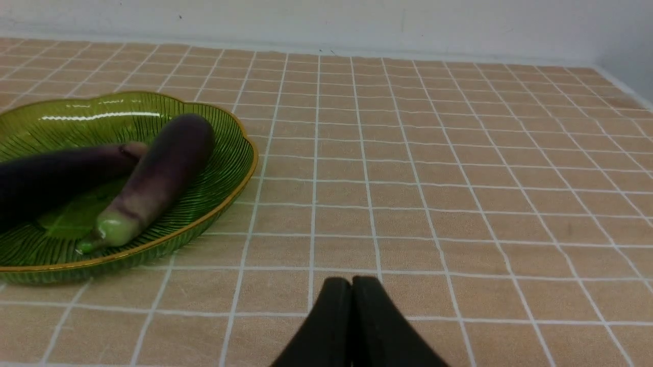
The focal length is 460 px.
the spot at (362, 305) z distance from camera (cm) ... 9.8
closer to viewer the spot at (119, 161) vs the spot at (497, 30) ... spot at (119, 161)
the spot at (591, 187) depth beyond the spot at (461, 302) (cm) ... 13.2
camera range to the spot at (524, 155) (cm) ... 49.1
